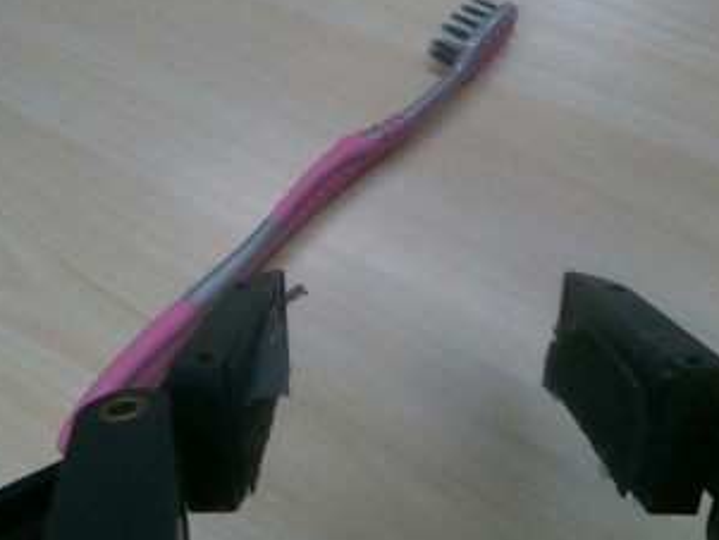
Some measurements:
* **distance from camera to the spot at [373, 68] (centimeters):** 17.7
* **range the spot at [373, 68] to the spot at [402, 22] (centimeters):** 2.2
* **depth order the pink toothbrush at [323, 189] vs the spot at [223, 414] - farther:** pink toothbrush at [323, 189]
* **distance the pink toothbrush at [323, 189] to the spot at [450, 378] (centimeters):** 6.5
